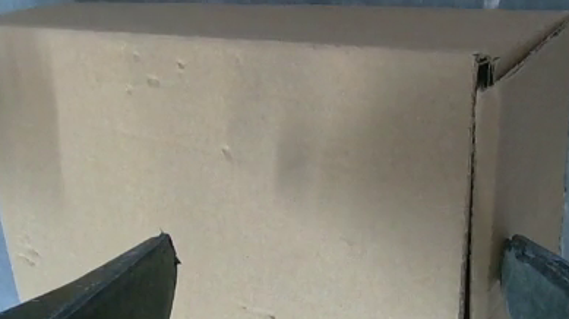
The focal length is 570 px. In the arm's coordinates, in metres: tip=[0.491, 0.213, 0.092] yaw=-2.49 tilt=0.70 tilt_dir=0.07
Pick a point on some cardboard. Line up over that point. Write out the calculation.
Cardboard: pixel (337, 163)
Where the gripper would land: (345, 241)
Gap right in the picture ≈ -0.005 m
Gap up in the picture ≈ 0.021 m
Picture right, in the arm's axes = (cos(yaw), sin(yaw)) = (cos(-2.49), sin(-2.49)) = (-0.795, -0.606)
Picture up, in the arm's axes = (-sin(yaw), cos(yaw)) = (0.606, -0.795)
Move = gap right × picture right + gap up × picture up = -0.005 × (-0.795, -0.606) + 0.021 × (0.606, -0.795) = (0.017, -0.014) m
Goal = tip + move = (0.491, 0.213) + (0.017, -0.014) = (0.508, 0.199) m
Length of the move = √(0.017² + (-0.014)²) = 0.022 m
Lined up before the move (within 0.02 m)? 0.022 ≥ 0.02, so no
